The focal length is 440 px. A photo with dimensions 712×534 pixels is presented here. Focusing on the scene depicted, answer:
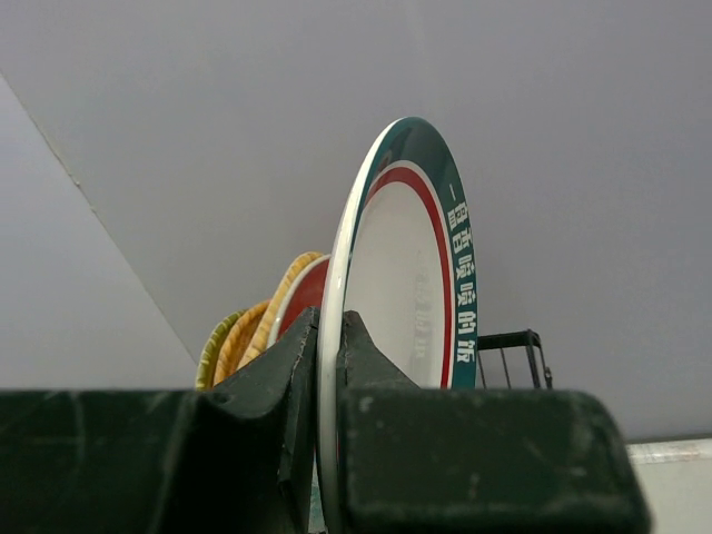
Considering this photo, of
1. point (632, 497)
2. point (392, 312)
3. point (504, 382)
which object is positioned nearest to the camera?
point (632, 497)

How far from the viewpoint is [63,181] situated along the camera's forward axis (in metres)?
0.464

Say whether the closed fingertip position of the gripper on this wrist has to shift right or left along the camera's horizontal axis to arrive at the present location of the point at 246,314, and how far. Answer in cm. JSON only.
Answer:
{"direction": "left", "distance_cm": 8.3}

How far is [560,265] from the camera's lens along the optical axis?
1.459 feet

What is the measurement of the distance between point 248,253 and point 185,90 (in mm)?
177

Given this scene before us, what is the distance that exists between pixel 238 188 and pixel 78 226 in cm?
18.3

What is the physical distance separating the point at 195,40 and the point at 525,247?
0.368 metres

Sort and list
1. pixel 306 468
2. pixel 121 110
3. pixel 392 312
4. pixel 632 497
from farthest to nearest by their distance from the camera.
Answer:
pixel 121 110
pixel 392 312
pixel 306 468
pixel 632 497

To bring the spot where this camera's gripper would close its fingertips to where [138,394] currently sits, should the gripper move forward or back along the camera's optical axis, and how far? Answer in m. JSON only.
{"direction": "back", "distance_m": 0.115}

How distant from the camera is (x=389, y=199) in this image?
0.188 meters

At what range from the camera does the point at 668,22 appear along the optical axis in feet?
1.065

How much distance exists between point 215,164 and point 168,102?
7.0cm

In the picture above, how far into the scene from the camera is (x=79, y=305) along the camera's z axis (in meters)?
0.451

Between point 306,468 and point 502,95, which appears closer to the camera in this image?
point 306,468

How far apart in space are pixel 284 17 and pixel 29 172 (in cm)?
29.7

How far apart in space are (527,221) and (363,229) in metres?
0.308

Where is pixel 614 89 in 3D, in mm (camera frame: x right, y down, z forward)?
(219, -149, 353)

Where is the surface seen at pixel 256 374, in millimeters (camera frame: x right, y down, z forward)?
(-19, 21, 89)

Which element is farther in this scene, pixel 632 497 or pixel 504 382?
pixel 504 382

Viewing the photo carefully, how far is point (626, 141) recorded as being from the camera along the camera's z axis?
37.2 cm

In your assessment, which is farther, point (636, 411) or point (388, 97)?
point (636, 411)

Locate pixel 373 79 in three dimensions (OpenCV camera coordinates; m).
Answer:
(0.022, -0.168, 0.381)

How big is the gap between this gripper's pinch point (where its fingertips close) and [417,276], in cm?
8.9

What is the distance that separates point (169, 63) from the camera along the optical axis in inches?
15.71

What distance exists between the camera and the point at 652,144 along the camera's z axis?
37.0 centimetres

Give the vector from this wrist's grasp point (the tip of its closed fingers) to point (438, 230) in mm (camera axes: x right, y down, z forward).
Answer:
(55, -39, 87)

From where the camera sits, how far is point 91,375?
44.6 centimetres
